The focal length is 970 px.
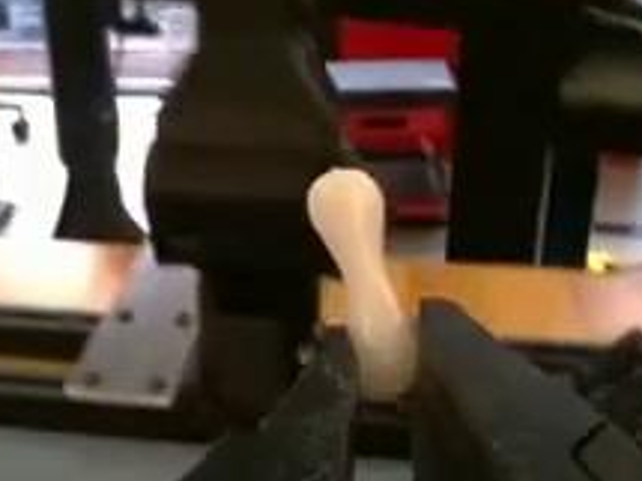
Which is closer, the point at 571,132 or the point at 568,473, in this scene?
the point at 568,473

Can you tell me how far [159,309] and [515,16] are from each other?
0.362 meters

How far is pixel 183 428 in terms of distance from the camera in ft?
1.393

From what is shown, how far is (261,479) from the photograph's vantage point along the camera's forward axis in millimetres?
67

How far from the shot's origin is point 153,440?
1.406 feet

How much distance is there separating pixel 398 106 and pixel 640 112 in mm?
1362

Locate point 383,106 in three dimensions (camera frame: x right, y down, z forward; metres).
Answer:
(0.128, -0.281, 2.018)

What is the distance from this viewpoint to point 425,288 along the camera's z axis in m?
0.537

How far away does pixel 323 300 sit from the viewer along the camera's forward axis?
452 mm

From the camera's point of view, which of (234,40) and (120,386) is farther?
(120,386)

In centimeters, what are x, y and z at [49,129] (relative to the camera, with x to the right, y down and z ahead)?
(-76.3, -31.0, 266.1)

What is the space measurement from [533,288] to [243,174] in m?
0.234

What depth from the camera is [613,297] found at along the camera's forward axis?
1.734ft

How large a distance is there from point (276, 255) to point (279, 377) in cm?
6.7

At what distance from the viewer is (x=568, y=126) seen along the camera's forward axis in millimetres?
718

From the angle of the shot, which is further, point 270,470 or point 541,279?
point 541,279

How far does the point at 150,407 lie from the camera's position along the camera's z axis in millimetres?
424
